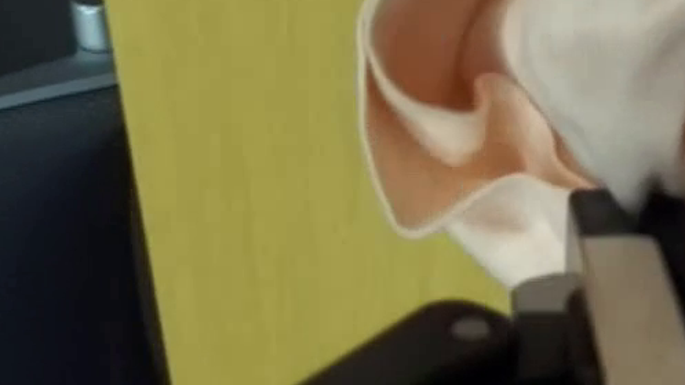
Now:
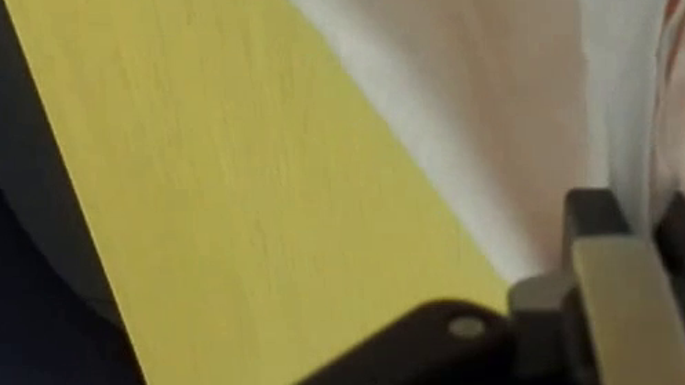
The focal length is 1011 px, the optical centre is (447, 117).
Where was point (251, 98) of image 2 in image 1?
hidden
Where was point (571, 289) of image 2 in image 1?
on the gripper
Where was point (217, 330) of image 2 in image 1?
out of view
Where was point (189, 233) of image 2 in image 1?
out of view
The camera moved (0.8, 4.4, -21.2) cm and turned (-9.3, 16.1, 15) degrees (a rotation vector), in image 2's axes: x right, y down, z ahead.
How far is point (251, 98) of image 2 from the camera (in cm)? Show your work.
In image 1: hidden, so can't triangulate
Depth ≈ 56.8 cm
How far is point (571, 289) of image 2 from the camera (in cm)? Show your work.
In image 1: it moves with the camera, so can't triangulate
Depth ≈ 13.0 cm
